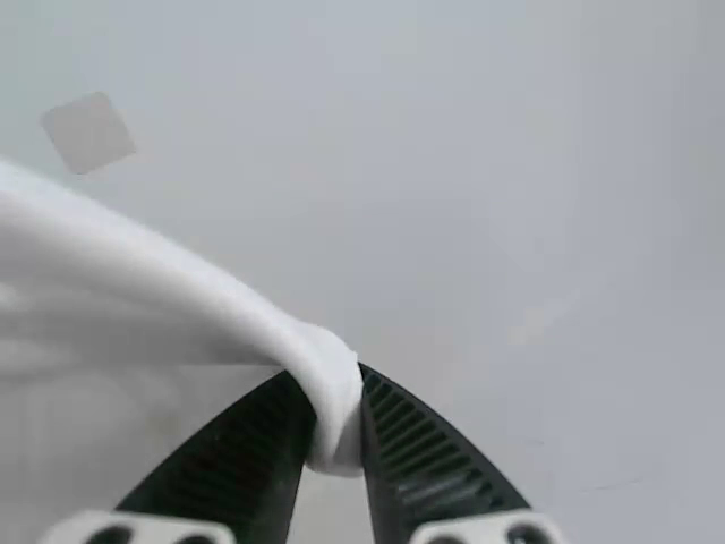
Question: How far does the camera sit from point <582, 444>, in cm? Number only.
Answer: 35.3

